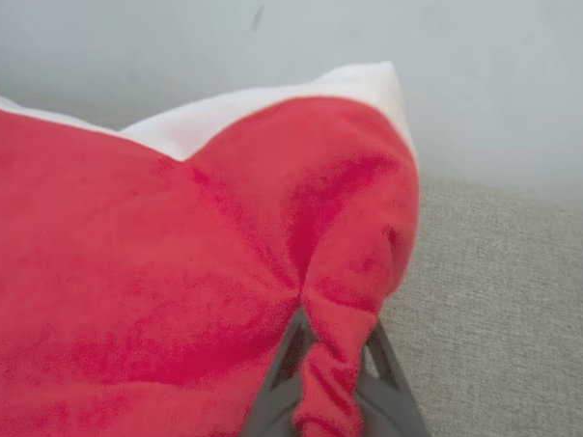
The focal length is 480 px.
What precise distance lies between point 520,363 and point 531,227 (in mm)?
84

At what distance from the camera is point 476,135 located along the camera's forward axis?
0.371m

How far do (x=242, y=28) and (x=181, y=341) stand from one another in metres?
0.313

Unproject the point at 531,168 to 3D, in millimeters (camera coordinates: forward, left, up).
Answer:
(371, -191, 41)

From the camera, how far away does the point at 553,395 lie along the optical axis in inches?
5.86

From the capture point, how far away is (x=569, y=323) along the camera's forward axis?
0.173m

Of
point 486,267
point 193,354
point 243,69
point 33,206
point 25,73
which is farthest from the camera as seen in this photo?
point 25,73

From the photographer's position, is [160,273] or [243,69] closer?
[160,273]

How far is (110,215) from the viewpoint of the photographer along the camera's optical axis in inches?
6.10

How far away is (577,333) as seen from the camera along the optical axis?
6.65 inches

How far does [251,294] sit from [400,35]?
280 millimetres

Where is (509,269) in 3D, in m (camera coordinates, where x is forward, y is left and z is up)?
(0.196, -0.095, -0.021)

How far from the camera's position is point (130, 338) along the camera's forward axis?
0.424 ft

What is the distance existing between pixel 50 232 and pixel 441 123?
30.3 cm

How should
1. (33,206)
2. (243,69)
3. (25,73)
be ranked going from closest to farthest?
(33,206), (243,69), (25,73)

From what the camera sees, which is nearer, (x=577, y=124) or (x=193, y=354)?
(x=193, y=354)

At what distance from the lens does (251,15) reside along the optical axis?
0.380 metres

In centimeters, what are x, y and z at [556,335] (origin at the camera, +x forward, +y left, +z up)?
(16.8, -10.3, -4.4)

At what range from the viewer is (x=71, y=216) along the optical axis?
15.6 centimetres

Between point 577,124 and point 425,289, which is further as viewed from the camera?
point 577,124

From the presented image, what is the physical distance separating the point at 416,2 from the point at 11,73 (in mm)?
375

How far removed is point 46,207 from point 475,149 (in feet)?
1.038

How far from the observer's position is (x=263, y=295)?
0.410 ft
